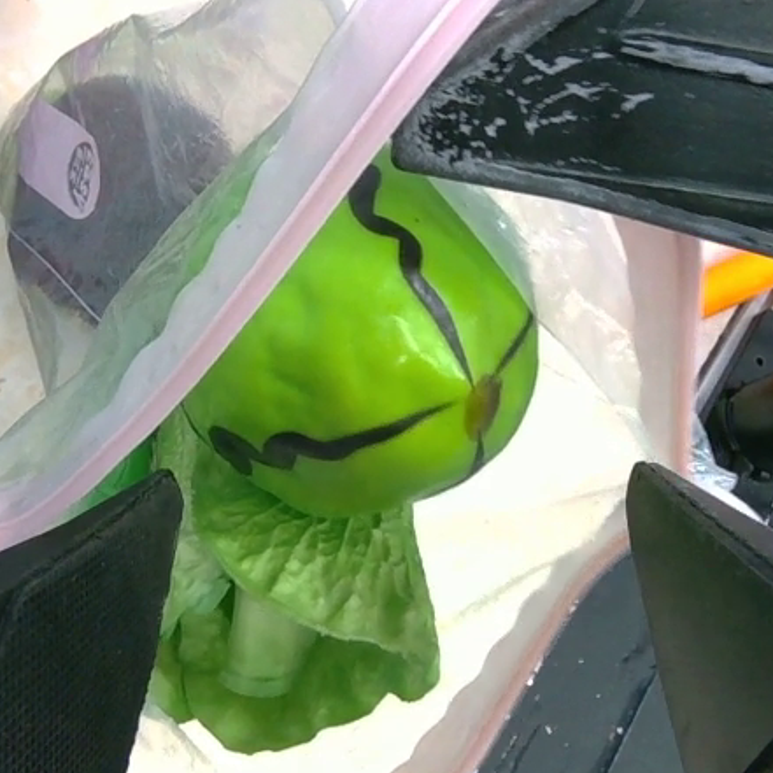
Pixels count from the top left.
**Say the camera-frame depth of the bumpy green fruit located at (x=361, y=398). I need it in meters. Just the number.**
0.132

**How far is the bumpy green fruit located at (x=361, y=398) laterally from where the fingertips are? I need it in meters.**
left by 0.008

